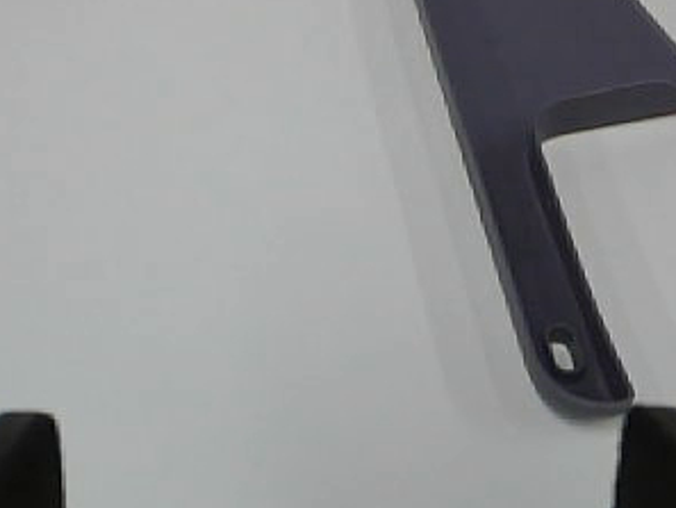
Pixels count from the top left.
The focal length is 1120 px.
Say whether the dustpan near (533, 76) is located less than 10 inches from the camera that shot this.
No
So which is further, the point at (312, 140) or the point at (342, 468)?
The point at (312, 140)
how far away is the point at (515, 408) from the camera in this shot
16.2 inches
